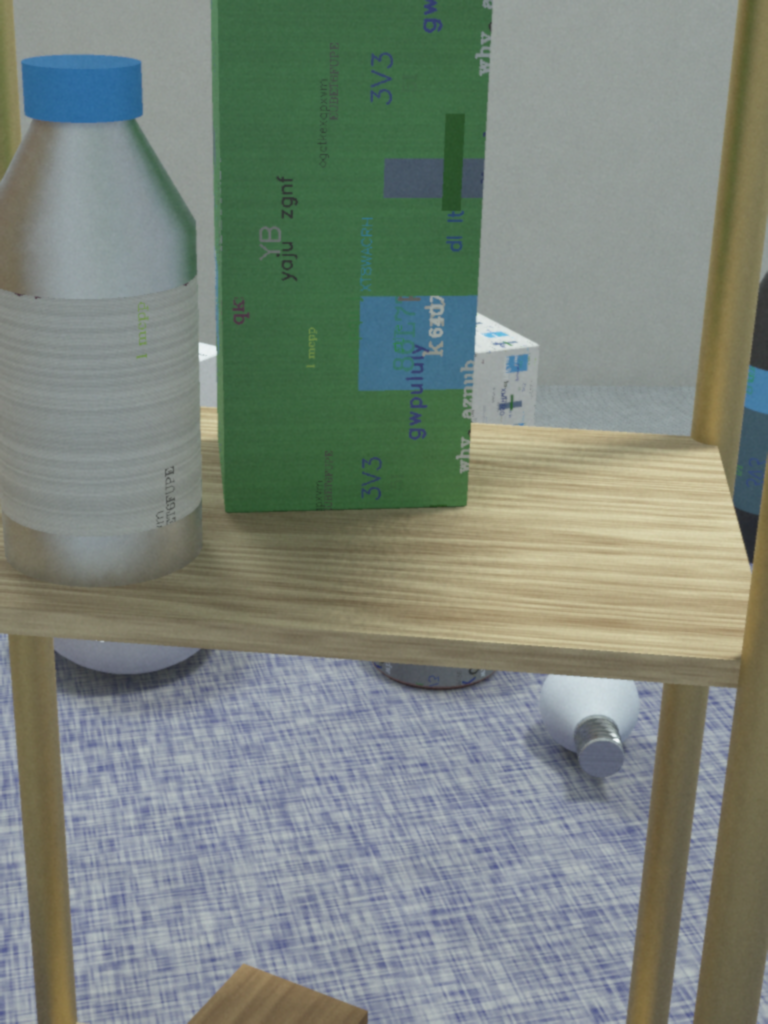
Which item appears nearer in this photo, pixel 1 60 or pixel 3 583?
pixel 3 583

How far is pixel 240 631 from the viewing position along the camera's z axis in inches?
15.81

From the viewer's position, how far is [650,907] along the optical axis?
2.009 feet

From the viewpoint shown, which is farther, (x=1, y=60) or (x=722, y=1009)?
(x=1, y=60)

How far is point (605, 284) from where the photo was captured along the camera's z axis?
4.230 meters

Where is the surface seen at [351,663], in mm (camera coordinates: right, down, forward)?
(-21, 98, 1001)

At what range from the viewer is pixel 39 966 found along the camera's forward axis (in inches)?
25.82

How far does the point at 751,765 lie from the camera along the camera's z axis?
39.2cm

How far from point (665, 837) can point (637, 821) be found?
0.252 meters

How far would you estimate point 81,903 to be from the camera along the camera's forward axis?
30.12 inches

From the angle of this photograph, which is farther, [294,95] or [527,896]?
[527,896]

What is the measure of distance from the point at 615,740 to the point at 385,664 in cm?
18.5

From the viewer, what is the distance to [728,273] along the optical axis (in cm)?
51.2

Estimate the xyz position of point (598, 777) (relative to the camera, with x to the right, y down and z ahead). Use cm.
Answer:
(11.8, 14.7, 85.3)

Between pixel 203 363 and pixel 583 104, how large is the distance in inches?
127.68

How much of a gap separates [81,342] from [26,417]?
2.7cm

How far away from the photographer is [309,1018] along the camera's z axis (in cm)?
59.9
